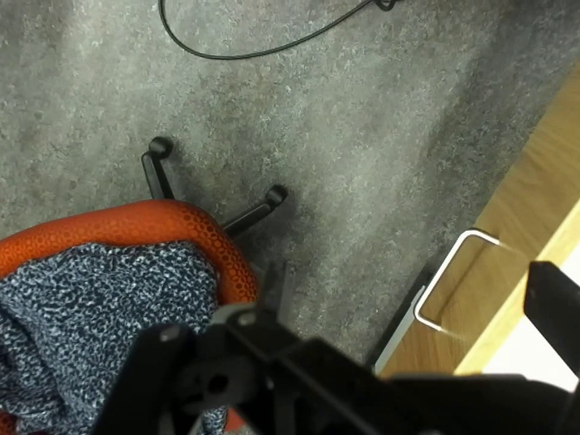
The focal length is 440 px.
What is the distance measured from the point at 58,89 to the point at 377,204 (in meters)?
0.964

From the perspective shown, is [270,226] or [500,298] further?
[270,226]

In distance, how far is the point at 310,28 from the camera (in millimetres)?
1091

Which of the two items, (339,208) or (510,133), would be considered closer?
(510,133)

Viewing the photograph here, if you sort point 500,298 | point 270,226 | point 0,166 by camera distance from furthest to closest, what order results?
point 0,166, point 270,226, point 500,298

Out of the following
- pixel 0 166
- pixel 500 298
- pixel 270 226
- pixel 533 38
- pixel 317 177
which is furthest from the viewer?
pixel 0 166

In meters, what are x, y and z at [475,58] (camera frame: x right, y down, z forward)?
(0.438, -0.374, 1.020)

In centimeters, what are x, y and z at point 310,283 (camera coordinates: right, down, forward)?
(6.2, 20.0, 133.2)

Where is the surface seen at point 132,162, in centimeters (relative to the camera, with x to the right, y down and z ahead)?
(-46.4, -16.3, 134.1)

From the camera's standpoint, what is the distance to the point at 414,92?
3.540ft

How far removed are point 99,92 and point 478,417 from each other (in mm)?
1391

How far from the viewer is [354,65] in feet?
3.587

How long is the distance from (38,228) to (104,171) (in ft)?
1.805

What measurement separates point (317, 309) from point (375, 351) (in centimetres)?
22.3

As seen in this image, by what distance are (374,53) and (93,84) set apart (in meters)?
0.786

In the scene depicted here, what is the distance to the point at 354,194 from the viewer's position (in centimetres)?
120.4

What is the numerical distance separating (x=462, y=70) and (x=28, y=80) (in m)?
1.202

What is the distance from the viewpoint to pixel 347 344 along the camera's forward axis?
136.8 cm

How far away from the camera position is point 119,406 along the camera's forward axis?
88mm

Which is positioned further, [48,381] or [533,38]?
[533,38]

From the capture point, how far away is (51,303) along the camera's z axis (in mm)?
783

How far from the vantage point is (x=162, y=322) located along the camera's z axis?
73.6 cm

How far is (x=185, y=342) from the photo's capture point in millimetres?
107
